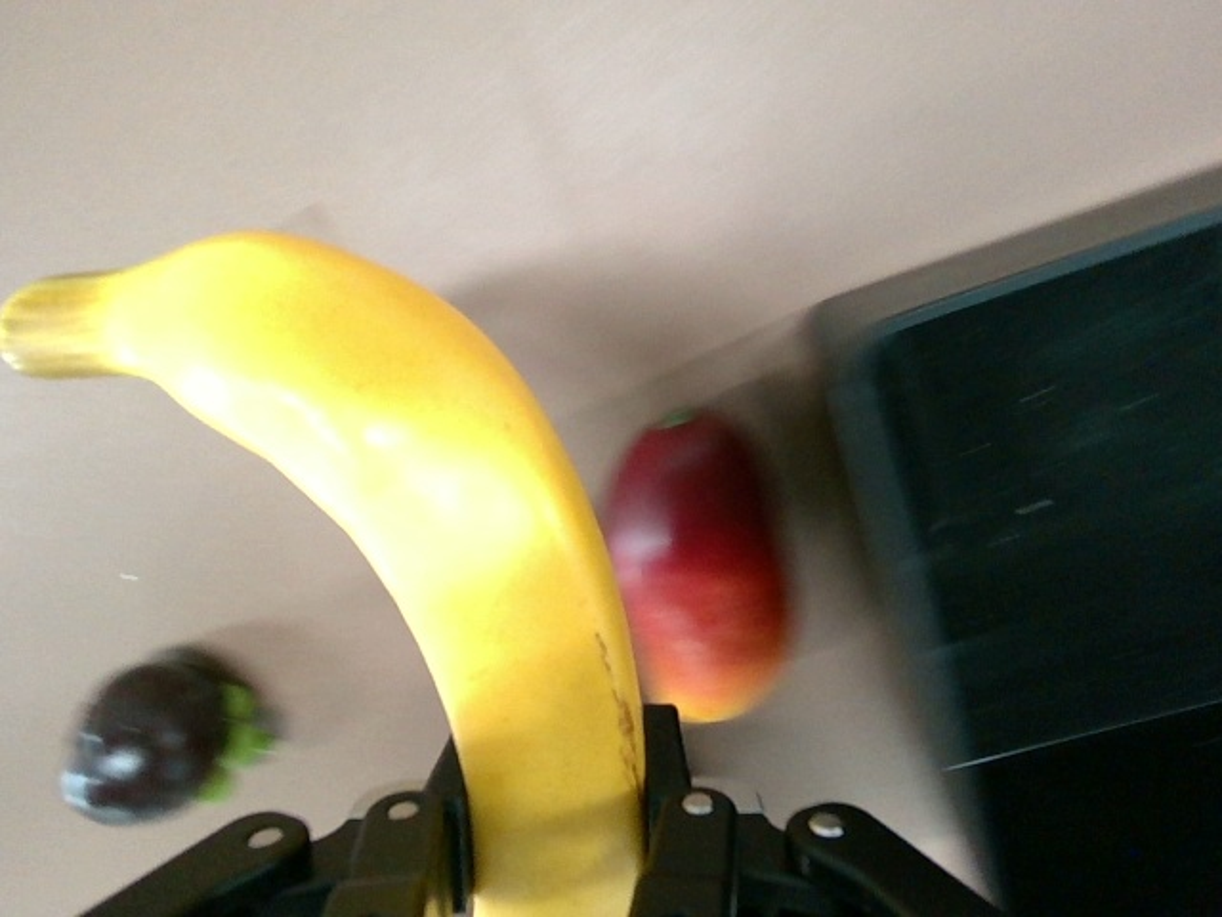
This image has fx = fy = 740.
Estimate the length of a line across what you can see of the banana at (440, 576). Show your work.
Real size ≈ 12.1 cm
Endpoints: (166, 254), (639, 809)
Size in the image = sqrt((639 - 166)^2 + (809 - 254)^2) = 729 px
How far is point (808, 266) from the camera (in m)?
0.263
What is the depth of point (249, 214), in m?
0.262
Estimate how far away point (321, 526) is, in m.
0.301
